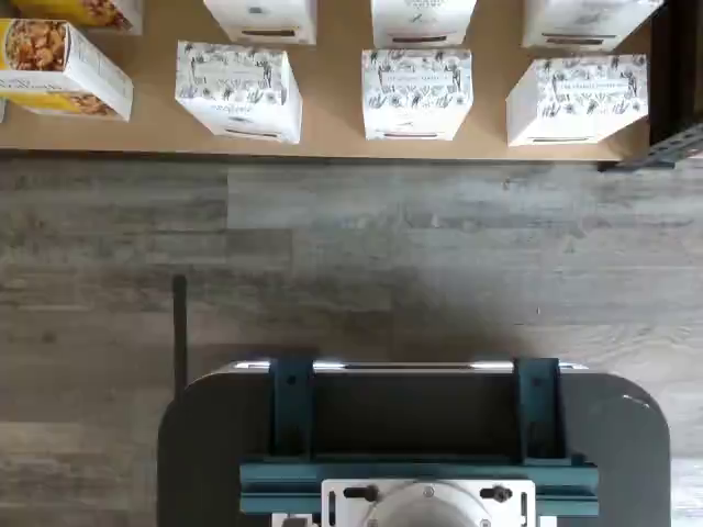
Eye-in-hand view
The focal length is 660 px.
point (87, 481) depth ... 0.984m
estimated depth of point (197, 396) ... 0.649m
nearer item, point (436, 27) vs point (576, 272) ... Point (436, 27)
